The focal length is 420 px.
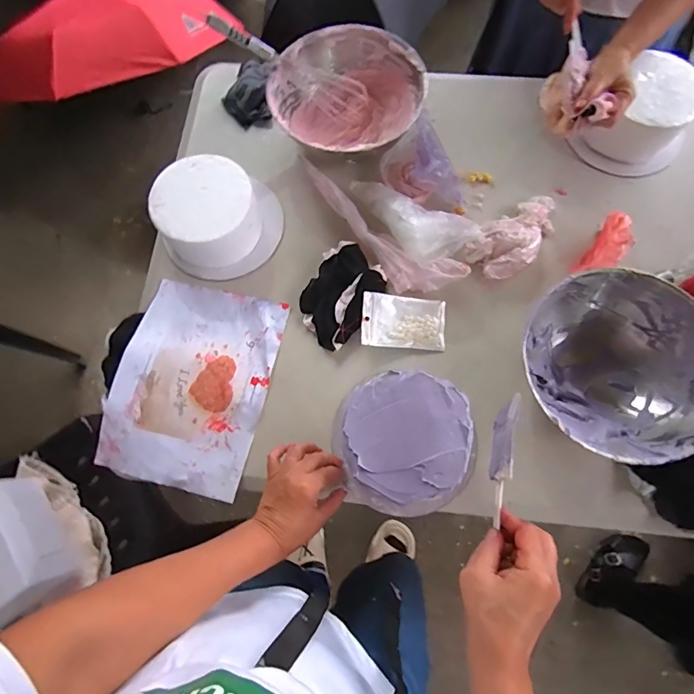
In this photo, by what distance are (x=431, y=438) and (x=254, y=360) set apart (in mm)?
288

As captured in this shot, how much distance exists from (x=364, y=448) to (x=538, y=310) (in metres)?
0.30

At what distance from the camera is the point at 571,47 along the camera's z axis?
0.57 m

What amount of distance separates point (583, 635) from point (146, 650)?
1322 mm

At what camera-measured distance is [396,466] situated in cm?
50.0

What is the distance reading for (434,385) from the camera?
1.747ft

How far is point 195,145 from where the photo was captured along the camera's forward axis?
76.5 centimetres

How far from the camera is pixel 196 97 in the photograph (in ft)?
2.65

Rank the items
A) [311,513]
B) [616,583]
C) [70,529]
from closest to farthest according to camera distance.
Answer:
[311,513]
[70,529]
[616,583]

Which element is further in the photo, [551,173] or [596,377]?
[551,173]

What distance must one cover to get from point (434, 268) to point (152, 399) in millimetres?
458

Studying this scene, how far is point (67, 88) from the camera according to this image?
141.4 centimetres

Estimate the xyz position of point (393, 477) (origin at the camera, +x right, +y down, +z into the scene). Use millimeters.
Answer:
(54, 153, 497)

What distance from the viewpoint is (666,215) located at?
681mm

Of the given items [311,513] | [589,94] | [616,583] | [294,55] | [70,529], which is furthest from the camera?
[616,583]

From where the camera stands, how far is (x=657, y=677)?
116.8 centimetres

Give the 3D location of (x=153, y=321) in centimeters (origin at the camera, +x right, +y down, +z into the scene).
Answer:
(-29.8, -3.8, 65.2)

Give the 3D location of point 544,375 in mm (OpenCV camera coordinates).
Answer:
(282, 40, 606)

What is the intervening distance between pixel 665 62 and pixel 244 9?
2.07 metres

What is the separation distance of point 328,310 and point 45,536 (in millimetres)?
718

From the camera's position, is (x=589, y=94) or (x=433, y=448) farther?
(x=589, y=94)

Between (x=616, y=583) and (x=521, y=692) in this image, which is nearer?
(x=521, y=692)

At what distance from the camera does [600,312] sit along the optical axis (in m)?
0.62
